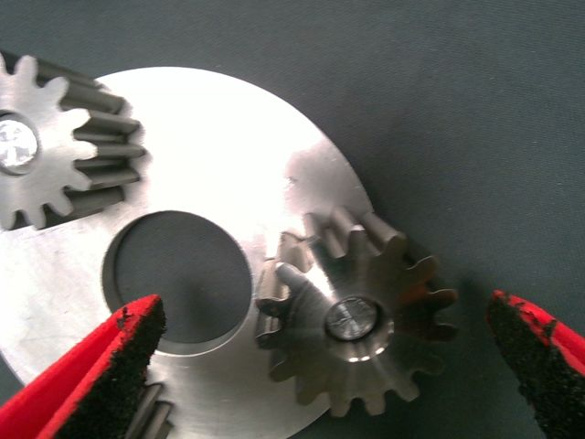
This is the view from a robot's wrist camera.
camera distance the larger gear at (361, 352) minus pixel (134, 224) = -0.030 m
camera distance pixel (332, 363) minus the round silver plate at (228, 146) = -0.020 m
